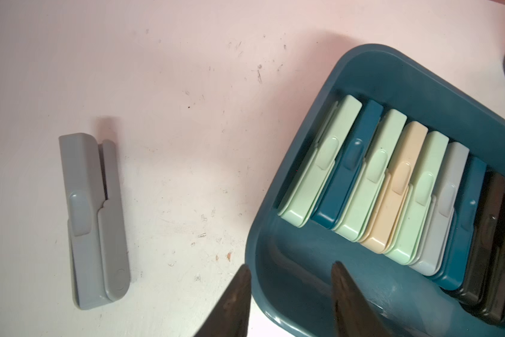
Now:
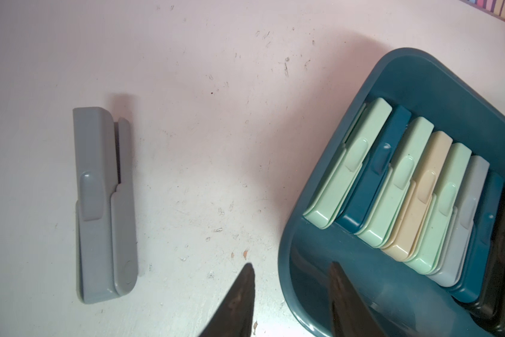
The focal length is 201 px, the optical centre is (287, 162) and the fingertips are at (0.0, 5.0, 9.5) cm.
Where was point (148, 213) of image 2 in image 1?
[137, 224]
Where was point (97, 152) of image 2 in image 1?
[82, 174]
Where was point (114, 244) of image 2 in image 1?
[102, 255]
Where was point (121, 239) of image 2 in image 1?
[111, 250]
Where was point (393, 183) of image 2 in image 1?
[366, 177]
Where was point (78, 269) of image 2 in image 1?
[73, 279]
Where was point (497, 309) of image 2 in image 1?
[482, 294]
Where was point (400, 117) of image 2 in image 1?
[372, 112]
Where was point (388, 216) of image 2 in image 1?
[363, 210]
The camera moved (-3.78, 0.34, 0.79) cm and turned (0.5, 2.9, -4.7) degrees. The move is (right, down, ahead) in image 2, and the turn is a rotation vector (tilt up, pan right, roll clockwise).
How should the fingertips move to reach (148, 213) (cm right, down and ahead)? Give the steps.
Match in image 1: (137, 224)
Lens distortion: small
Without the rotation = (137, 224) rotated by (-0.5, -2.9, 4.7) degrees = (115, 215)
Shift in x = 115 - 148 = -33 px
Pixels from centre = 115 - 287 = -172 px
Depth = (focal length * move right - pixels from centre * move ahead) / shift = (201 * (-3.78) - (-172) * 0.79) / (-33) = (-759.78 - (-135.88)) / (-33) = -623.9 / (-33) = 18.9 cm
Right of the camera ~ -13.1 cm
Down from the camera ~ 4.5 cm
From the fingertips = (right, down, depth) - fingertips = (-13.1, 4.5, 18.9) - (0.0, 5.0, 9.5) = (-13.1, -0.5, 9.4) cm
Between the fingers? no
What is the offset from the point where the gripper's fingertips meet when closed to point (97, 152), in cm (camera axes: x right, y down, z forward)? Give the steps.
Match in image 1: (82, 174)
Lens distortion: small
Without the rotation = (82, 174) rotated by (-0.5, -2.9, 4.7) degrees = (60, 158)
Shift in x = 60 - 97 = -37 px
Pixels from centre = 60 - 287 = -227 px
Depth = (focal length * move right - pixels from centre * move ahead) / shift = (201 * (-3.78) - (-227) * 0.79) / (-37) = (-759.78 - (-179.33)) / (-37) = -580.45 / (-37) = 15.7 cm
Right of the camera = (x - centre x) * depth / focal length = (97 - 287) * 15.7 / 201 = -14.8 cm
Down from the camera = (y - centre y) * depth / focal length = (152 - 162) * 15.7 / 201 = -0.8 cm
From the fingertips = (right, down, depth) - fingertips = (-14.8, -0.8, 15.7) - (0.0, 5.0, 9.5) = (-14.8, -5.8, 6.2) cm
Between the fingers? no
